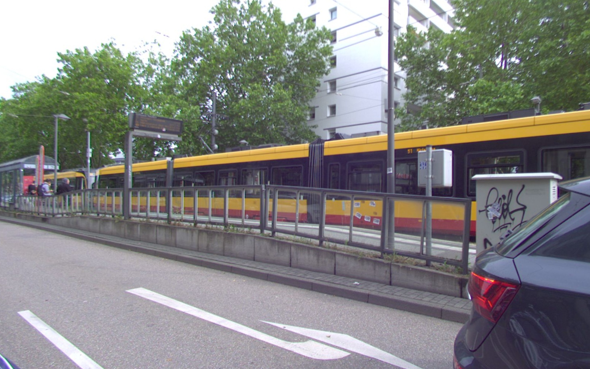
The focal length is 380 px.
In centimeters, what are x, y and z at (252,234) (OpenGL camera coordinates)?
(-83, -96, -746)

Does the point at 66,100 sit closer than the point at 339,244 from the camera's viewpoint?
No

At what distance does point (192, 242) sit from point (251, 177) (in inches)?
460

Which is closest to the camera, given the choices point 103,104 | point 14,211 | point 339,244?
point 339,244

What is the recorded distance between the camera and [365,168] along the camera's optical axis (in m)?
15.3

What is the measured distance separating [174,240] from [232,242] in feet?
7.77

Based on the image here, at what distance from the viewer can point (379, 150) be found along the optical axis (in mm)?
12230

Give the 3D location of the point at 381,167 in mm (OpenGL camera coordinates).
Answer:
(2795, 516, -12087)

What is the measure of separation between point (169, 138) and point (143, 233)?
345 centimetres

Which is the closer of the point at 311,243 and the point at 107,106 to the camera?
the point at 311,243

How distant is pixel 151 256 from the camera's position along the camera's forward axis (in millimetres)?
9093

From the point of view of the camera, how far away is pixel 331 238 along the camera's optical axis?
6.14 m

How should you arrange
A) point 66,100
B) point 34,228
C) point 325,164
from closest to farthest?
1. point 325,164
2. point 34,228
3. point 66,100

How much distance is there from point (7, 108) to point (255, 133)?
114 feet

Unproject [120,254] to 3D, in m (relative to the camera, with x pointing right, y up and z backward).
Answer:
(-4.31, -1.69, -9.63)

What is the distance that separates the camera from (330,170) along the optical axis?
13706 millimetres

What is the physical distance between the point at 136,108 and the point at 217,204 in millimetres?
38810

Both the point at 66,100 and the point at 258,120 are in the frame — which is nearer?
the point at 258,120

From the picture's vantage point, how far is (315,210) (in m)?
14.2

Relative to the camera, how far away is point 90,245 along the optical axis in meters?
11.4

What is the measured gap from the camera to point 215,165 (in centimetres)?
1874

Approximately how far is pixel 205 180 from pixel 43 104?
3947cm

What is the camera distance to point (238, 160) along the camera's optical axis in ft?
57.3
